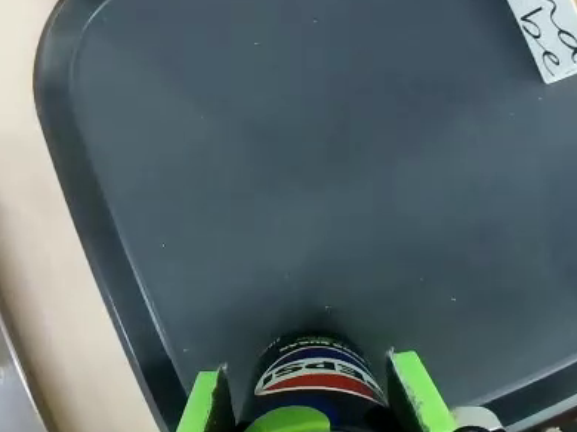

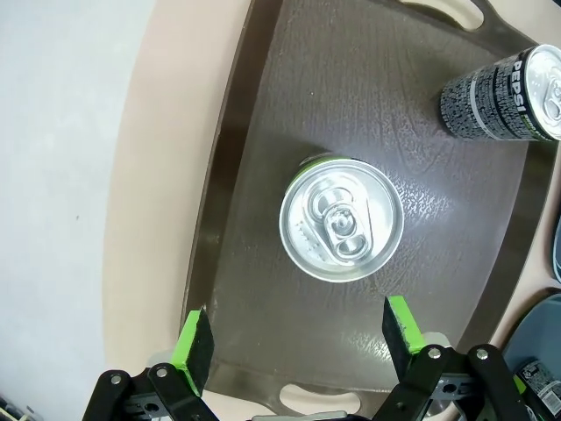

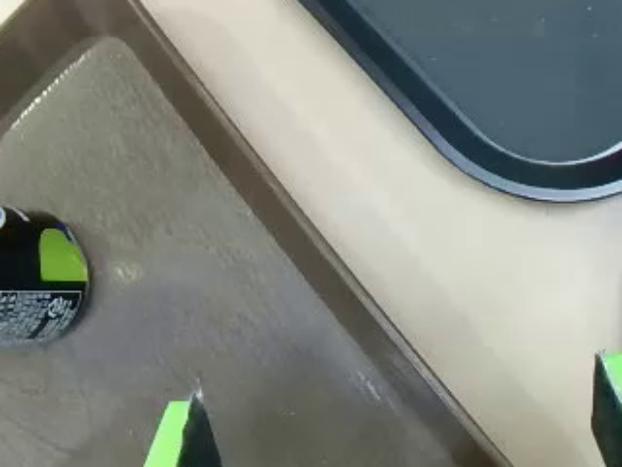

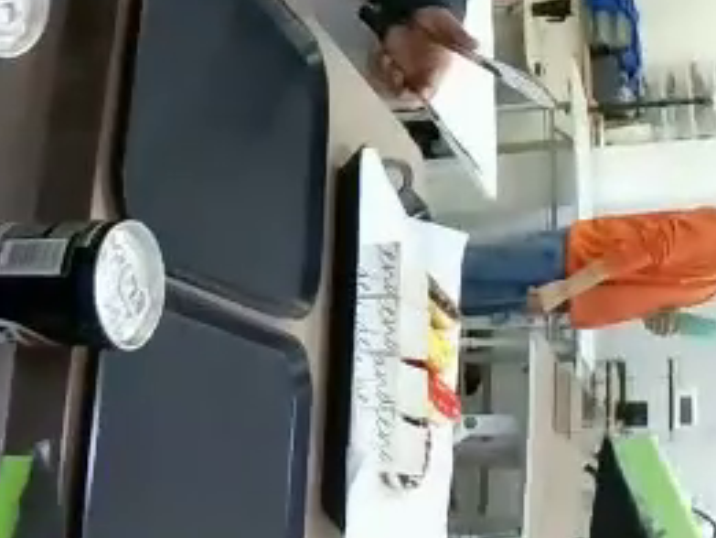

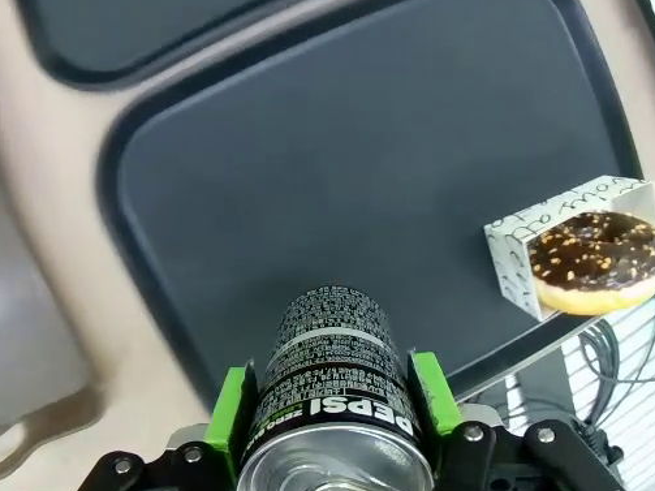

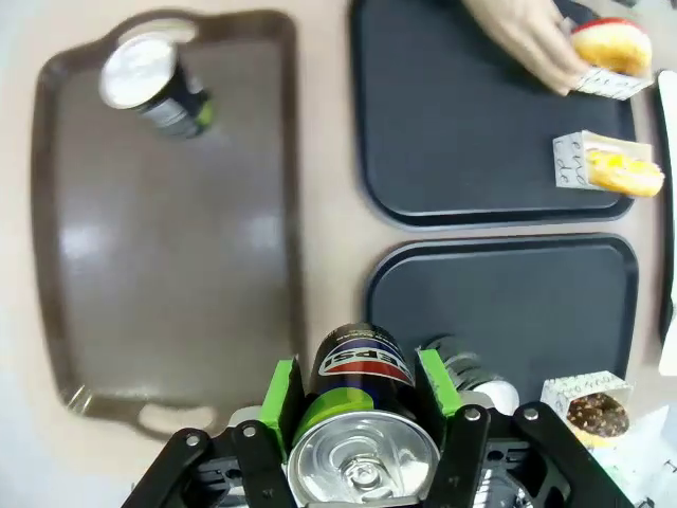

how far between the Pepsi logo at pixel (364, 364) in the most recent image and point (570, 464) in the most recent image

Approximately 7.6 centimetres.

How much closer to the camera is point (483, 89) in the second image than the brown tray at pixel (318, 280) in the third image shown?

9.8 centimetres.

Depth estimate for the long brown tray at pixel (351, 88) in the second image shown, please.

Approximately 22.3 centimetres.

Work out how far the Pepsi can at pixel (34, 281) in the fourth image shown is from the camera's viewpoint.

Approximately 37.3 centimetres.

